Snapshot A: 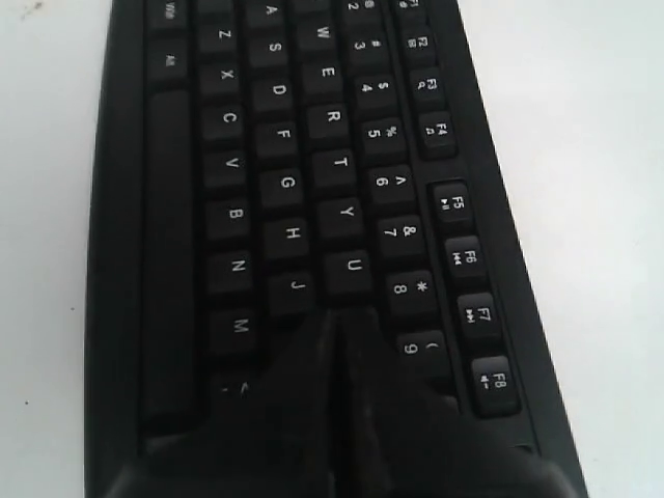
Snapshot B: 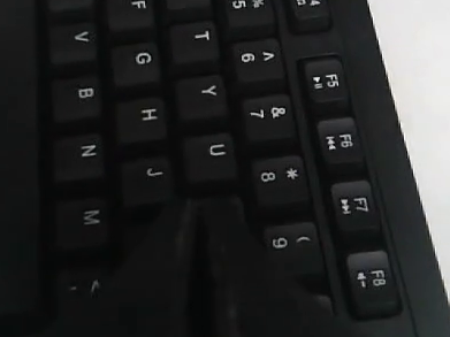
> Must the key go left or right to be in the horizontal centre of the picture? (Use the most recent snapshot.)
Left
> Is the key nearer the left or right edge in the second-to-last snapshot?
Right
